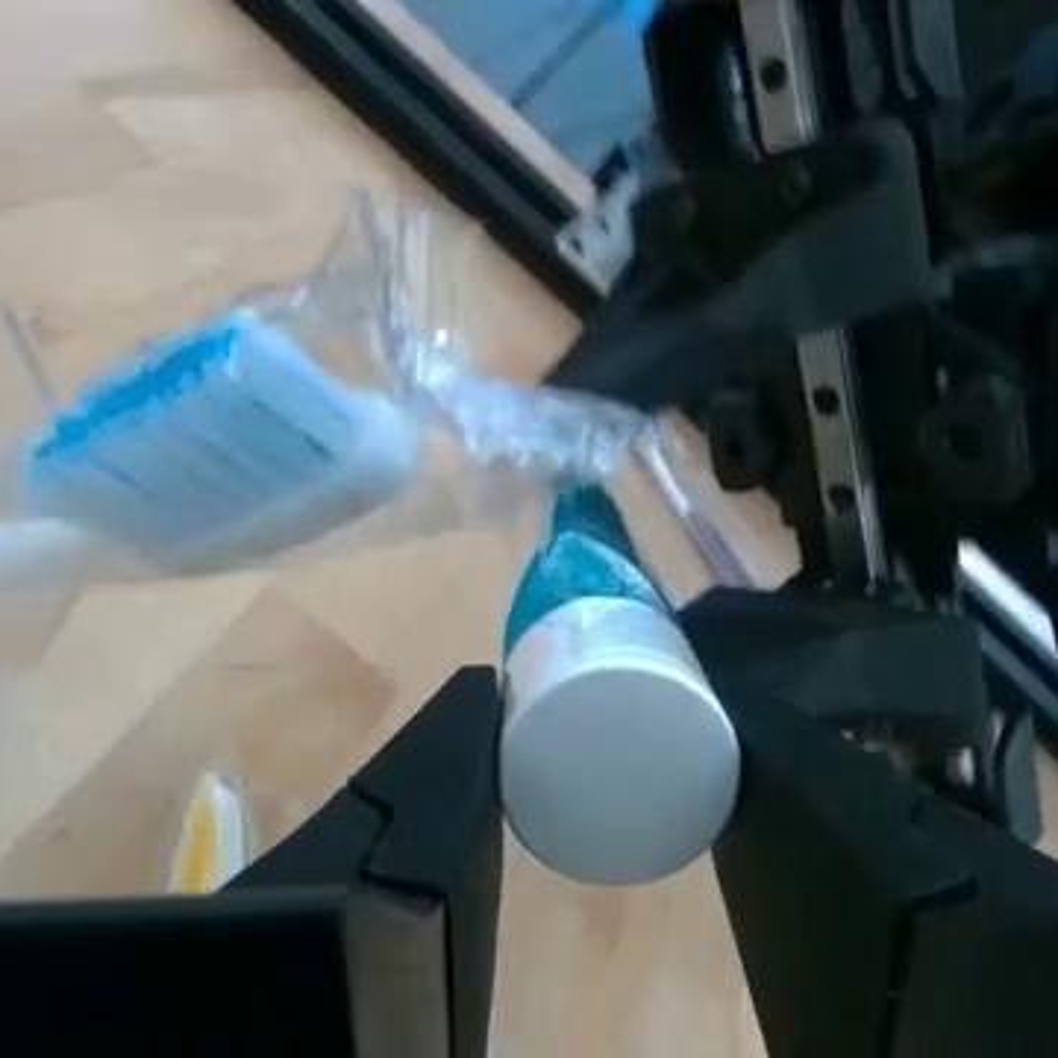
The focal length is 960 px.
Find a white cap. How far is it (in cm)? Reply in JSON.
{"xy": [618, 747], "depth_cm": 8.4}
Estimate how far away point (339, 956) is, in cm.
3.6
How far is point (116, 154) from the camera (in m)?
0.344
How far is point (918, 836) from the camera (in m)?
0.067
